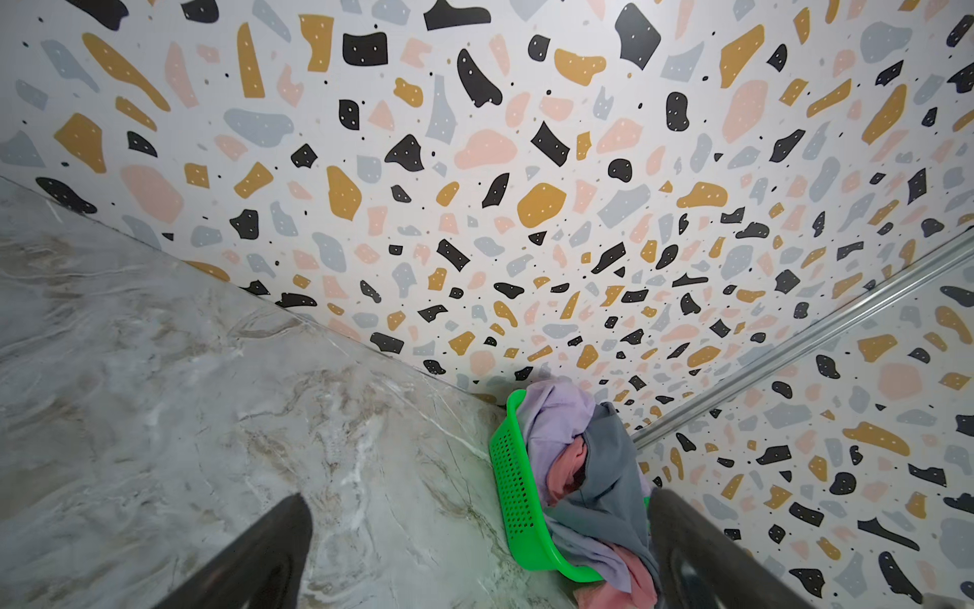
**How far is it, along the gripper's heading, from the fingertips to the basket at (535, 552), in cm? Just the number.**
21.1

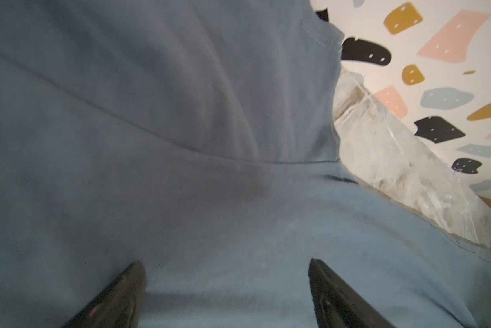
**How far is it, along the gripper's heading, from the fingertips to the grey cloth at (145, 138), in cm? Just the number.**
3.3

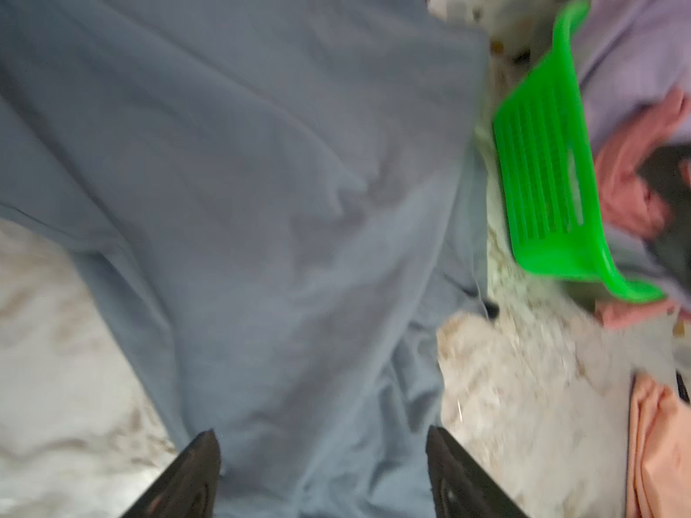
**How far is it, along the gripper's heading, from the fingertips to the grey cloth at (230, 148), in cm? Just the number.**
17.6

